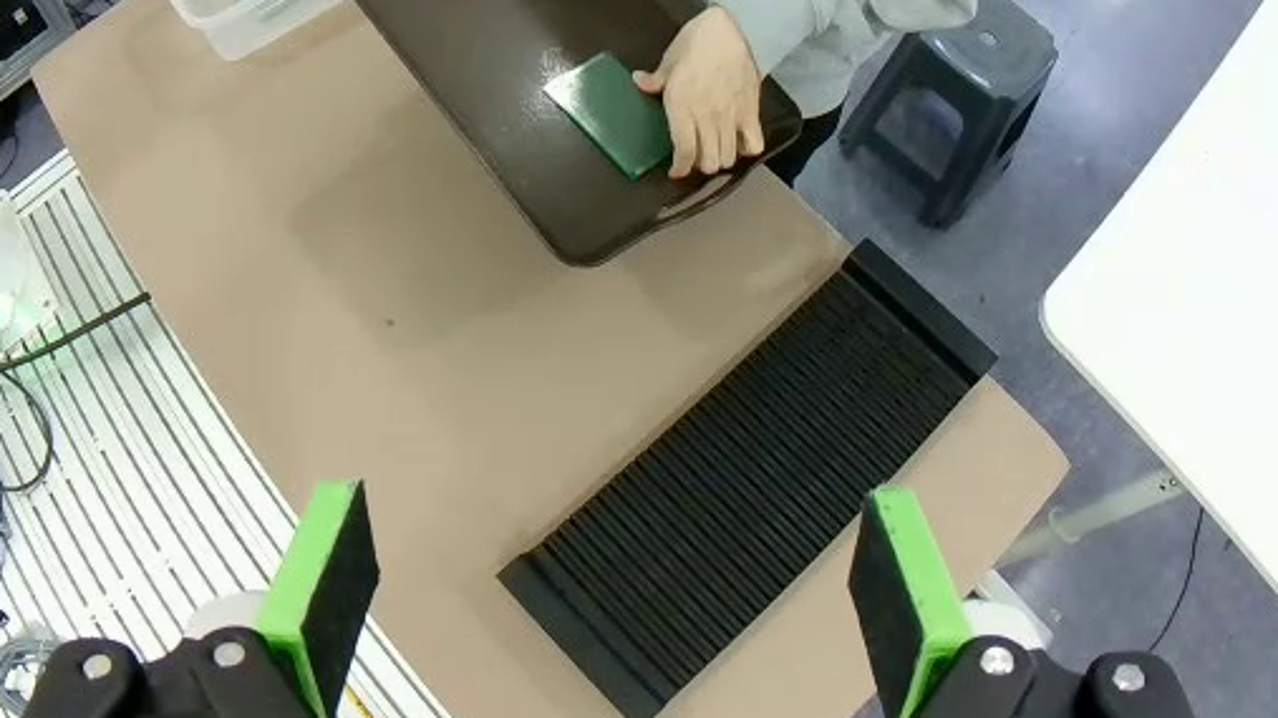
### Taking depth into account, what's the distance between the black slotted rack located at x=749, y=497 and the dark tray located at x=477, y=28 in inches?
19.5

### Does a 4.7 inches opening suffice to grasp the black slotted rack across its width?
no

